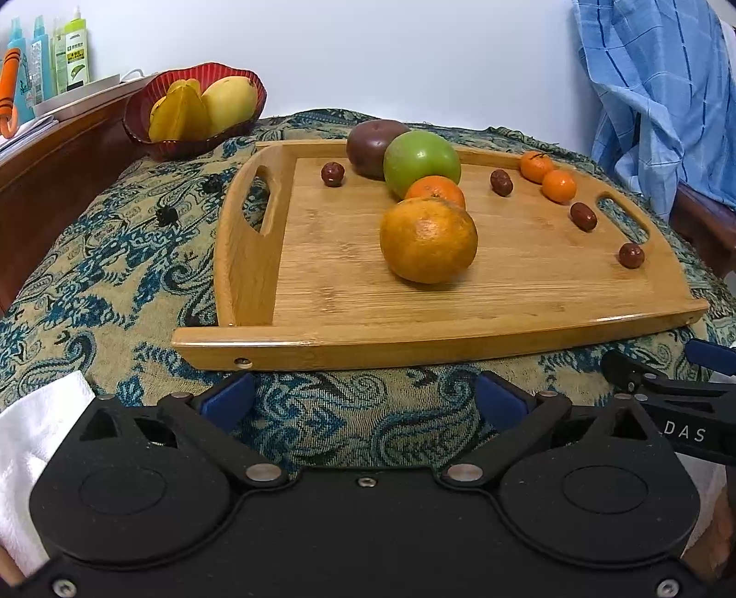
please estimate depth for the mango located at 229,104
Give it in centimetres. Answer in JSON.
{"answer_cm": 36.8}
Estimate the distance from the camera to the red bowl located at 138,134. Give it in centimetres. Answer in JSON.
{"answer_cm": 35.1}
What's the front-to-back distance from the big orange located at 428,239 to the patterned cloth located at 115,276, relative to the camera, in centimetres? Answer in JSON.
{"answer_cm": 3.9}
Depth of the dark purple fruit located at 370,147 from the viewer, in centimetres? Answer in JSON.
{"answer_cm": 27.3}
How far away from the viewer does the surface at 132,198 sit, in centimetres? Answer in JSON.
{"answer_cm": 29.7}
Of the two, the wooden tray located at 460,341 and the green apple located at 421,161, which is closest to the camera? Answer in JSON.
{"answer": "wooden tray"}
